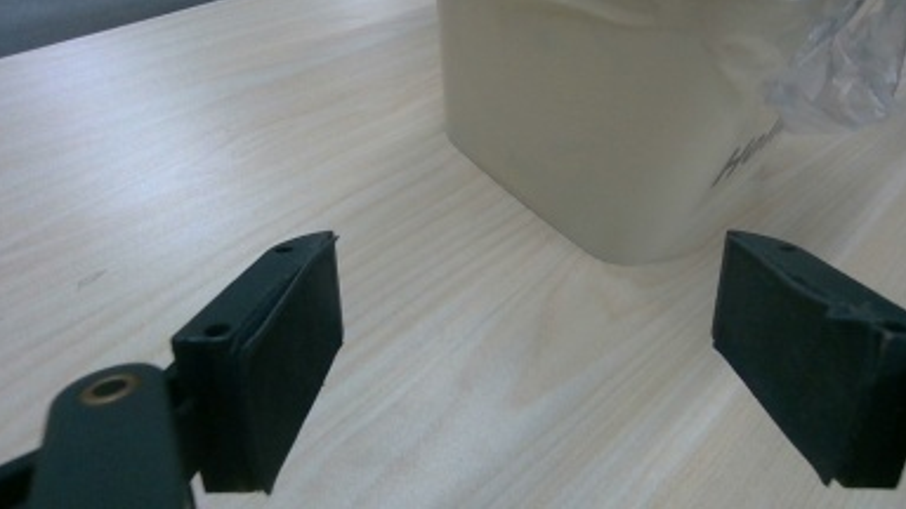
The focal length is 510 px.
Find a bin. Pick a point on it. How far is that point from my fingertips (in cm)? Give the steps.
Where the fingertips would meet: at (537, 255), depth ≈ 11.2 cm
Bin: at (635, 53), depth ≈ 15.7 cm
Forward = object depth − fingertip depth = 15.7 − 11.2 = 4.5 cm
Right of the fingertips ≈ 3.5 cm
Down from the fingertips ≈ -6.0 cm
Total distance = √(forward² + right² + down²) = √(4.5² + 3.5² + (-6.0)²) = 8.3 cm
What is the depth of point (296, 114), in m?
0.285
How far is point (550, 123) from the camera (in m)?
0.204
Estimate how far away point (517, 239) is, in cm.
23.5
